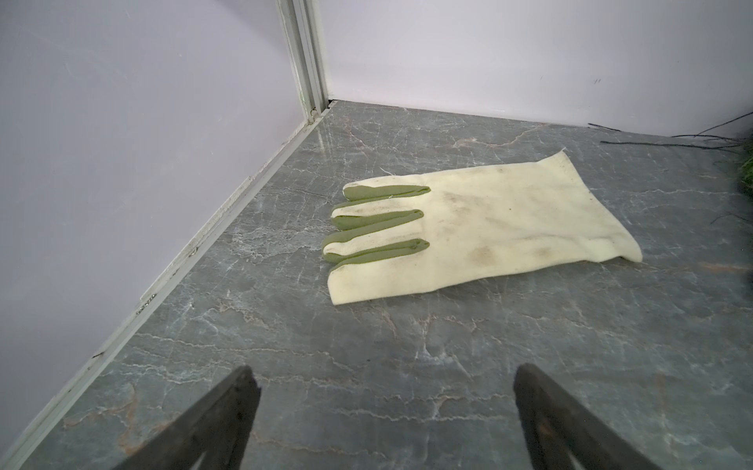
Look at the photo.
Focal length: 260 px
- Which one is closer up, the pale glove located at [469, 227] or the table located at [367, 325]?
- The table, by the look of it.
